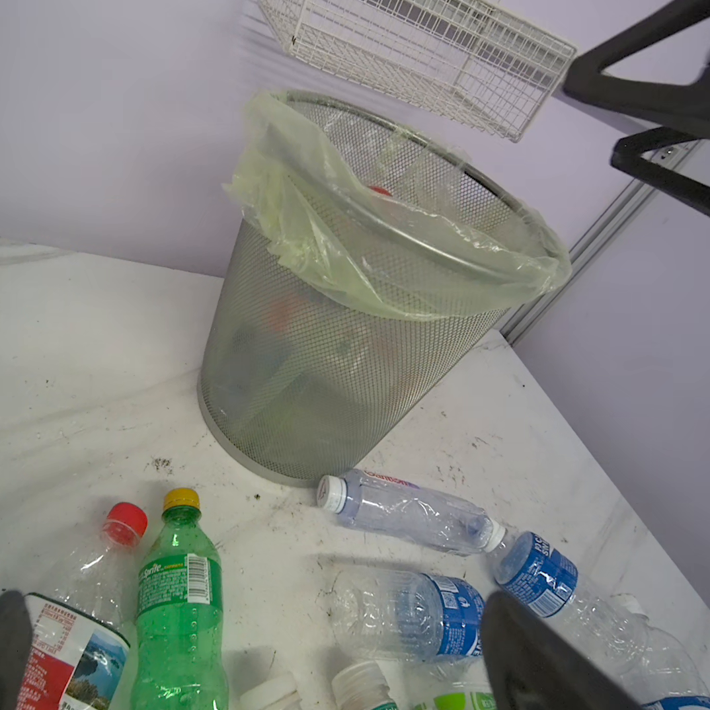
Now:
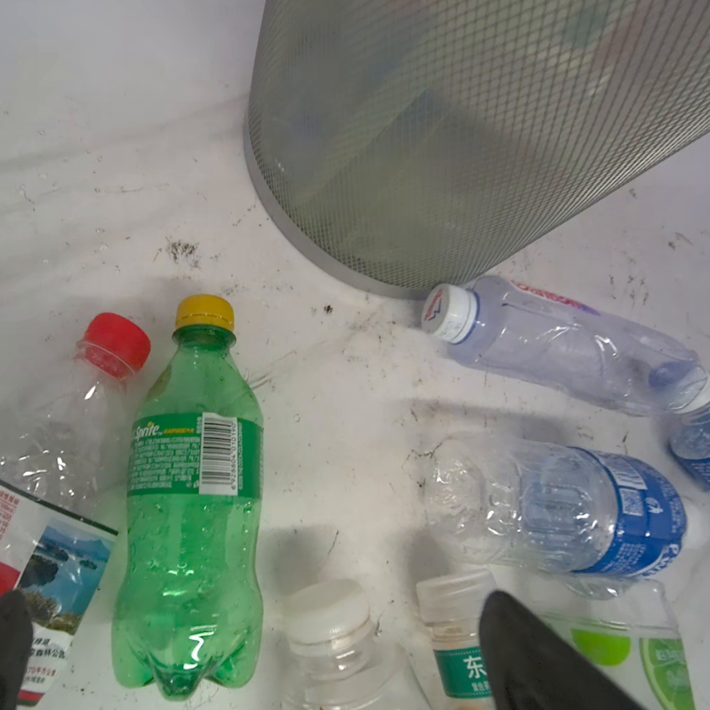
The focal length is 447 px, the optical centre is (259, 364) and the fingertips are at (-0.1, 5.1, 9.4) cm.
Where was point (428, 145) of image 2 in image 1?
[301, 401]
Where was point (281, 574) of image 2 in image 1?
[239, 682]
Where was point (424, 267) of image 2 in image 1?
[313, 465]
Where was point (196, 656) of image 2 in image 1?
out of view
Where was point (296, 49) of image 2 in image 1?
[229, 353]
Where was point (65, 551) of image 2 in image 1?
[102, 651]
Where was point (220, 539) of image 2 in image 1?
[201, 635]
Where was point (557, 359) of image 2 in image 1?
[405, 521]
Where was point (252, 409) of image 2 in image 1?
[215, 555]
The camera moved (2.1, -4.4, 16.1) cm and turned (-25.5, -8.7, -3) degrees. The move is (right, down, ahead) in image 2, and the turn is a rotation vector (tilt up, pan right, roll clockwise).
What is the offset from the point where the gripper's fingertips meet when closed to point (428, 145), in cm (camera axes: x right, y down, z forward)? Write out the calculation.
Match in image 1: (301, 401)
Lens distortion: small, but non-square pixels can throw off triangulation
Estimated depth ≈ 19.3 cm
Right of the camera ≈ 7.3 cm
Down from the camera ≈ -8.9 cm
From the fingertips = (right, down, depth) - fingertips = (7.3, -8.9, 19.3) - (-0.1, 5.1, 9.4) = (7.4, -14.0, 9.9) cm
Is that point where the fingertips would close? no
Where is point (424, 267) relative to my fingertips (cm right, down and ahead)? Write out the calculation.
Match in image 1: (313, 465)
Lens distortion: small
Corrected for the turn = (313, 465) rotated by (25.5, 8.7, 3) degrees = (384, 267)
Parallax in x = 384 - 424 = -40 px
Pixels from centre = 384 - 259 = 125 px
Depth = (focal length · move right - pixels from centre · move ahead) / parallax = (447 · 2.1 - 125 · 16.1) / (-40) = (938.7 - 2012.5) / (-40) = -1073.8 / (-40) = 26.8 cm
Right of the camera ≈ 9.9 cm
Down from the camera ≈ -5.4 cm
From the fingertips = (right, down, depth) - fingertips = (9.9, -5.4, 26.8) - (-0.1, 5.1, 9.4) = (10.0, -10.5, 17.4) cm
Is that point where the fingertips would close? no
